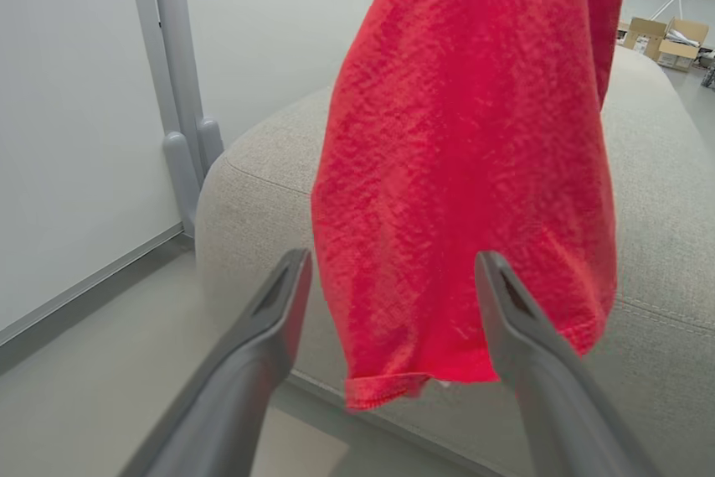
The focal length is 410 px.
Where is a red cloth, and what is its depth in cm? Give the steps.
Location: (465, 168)
Edges: (318, 174), (609, 184)
Apparent span = sqrt((609 - 318)**2 + (184 - 174)**2) = 291 px
Physical span ~ 14.1 cm
Depth = focal length * physical span / apparent span = 410 * 14.1 / 291 = 19.9 cm
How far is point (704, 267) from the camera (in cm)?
30.2
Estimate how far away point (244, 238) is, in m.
0.39
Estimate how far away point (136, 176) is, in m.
0.60
